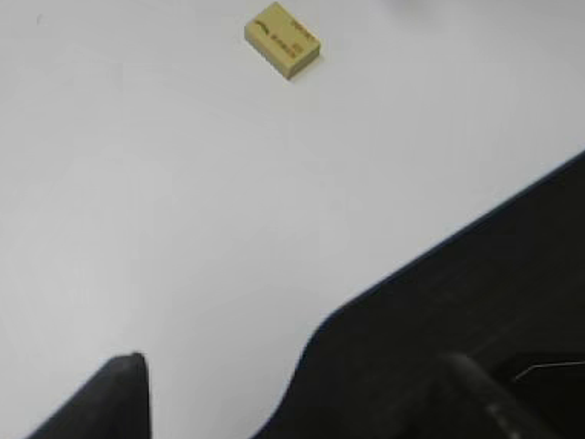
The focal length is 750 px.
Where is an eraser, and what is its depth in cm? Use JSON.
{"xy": [275, 34], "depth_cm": 35.2}
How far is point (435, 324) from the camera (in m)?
1.017
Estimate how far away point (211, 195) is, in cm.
33.2
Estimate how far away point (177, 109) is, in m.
0.347
